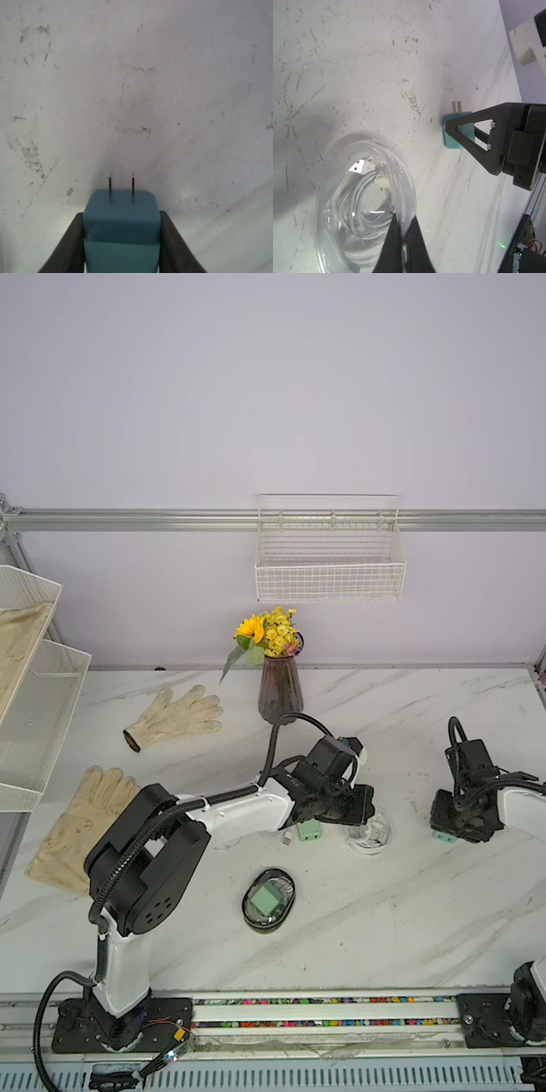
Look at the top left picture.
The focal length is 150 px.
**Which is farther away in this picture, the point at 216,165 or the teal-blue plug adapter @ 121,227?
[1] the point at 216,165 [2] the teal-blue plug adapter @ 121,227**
1

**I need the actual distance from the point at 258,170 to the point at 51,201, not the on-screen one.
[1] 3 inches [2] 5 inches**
2

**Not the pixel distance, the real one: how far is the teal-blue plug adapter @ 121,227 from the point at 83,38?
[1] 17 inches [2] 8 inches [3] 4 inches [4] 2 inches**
3

